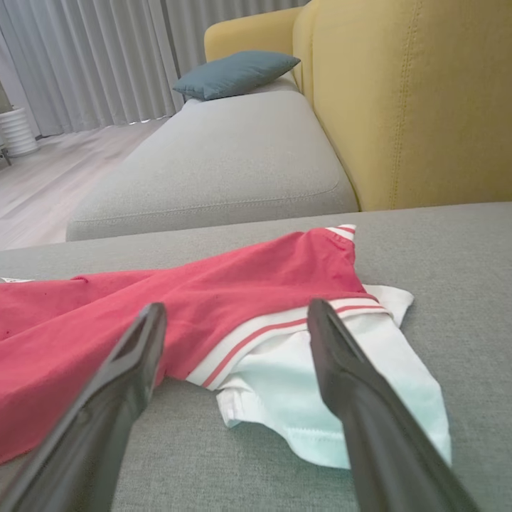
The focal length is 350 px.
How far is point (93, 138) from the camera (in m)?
3.236
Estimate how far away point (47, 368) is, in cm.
21.8
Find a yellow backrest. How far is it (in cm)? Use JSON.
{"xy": [466, 91], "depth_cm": 42.2}
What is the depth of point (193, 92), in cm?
163.5
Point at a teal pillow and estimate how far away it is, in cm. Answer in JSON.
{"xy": [232, 75], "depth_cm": 151.4}
